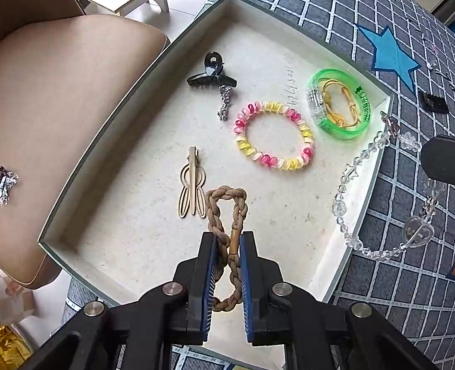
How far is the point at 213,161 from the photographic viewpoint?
211 mm

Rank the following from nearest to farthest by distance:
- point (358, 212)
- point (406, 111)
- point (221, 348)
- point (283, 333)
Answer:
point (283, 333) → point (221, 348) → point (358, 212) → point (406, 111)

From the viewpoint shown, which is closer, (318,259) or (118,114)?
(118,114)

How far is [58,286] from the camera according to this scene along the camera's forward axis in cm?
69.2

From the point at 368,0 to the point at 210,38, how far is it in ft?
1.067

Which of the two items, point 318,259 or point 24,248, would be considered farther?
point 24,248

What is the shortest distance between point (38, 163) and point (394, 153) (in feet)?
1.549

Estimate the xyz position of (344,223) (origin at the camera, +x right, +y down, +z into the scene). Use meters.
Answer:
(0.104, 0.035, 0.209)

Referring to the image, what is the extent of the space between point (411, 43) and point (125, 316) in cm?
51.6

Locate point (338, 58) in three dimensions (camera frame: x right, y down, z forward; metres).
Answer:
(0.116, -0.132, 0.227)

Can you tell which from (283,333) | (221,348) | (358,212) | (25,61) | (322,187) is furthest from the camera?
(25,61)

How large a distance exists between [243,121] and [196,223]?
0.096m

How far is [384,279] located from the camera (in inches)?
8.69

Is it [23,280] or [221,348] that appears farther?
[23,280]

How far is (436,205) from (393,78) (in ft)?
0.593

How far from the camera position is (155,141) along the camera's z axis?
0.207 meters

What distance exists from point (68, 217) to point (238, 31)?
9.76 inches

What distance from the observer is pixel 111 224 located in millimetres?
191

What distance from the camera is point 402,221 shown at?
0.235 metres

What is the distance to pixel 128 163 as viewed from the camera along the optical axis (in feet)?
0.659

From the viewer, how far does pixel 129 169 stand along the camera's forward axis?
20.0 cm

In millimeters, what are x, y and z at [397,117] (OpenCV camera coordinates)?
(213, -83, 262)

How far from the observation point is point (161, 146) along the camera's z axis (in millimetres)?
207
